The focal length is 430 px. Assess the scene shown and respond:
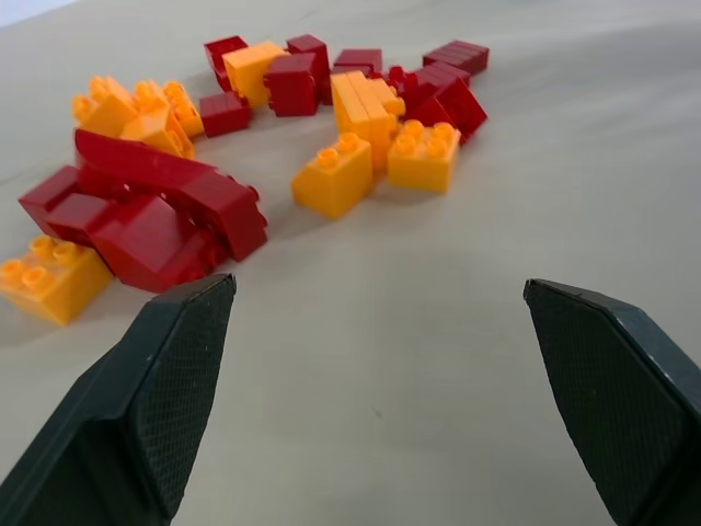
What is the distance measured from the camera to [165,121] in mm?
239

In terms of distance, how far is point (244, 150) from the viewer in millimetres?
262

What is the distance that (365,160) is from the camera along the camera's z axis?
208 millimetres

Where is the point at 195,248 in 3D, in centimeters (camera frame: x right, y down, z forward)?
(-6.4, -0.7, 18.0)

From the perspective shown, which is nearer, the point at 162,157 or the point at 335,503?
the point at 335,503

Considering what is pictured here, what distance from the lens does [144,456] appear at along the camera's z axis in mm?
59

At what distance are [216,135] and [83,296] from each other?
13.7 cm

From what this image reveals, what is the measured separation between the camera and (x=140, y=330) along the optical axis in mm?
68

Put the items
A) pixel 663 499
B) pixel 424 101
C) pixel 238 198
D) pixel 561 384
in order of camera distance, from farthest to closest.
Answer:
1. pixel 424 101
2. pixel 238 198
3. pixel 561 384
4. pixel 663 499

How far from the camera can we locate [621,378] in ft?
0.22

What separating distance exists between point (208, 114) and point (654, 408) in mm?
268

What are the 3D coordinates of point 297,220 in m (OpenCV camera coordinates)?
(-0.026, -0.021, 0.210)

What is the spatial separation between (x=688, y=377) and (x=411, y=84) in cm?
23.6

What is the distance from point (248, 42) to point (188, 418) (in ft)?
1.41

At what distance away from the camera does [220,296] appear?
0.09m

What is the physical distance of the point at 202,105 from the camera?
0.28m

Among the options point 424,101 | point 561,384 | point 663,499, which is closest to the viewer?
point 663,499

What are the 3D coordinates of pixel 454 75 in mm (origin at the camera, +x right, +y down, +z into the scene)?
(62, -113, 256)

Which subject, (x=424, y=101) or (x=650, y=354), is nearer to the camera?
(x=650, y=354)

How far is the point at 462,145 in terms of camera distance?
24.0cm

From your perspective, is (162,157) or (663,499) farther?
(162,157)

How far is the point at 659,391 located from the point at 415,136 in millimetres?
176
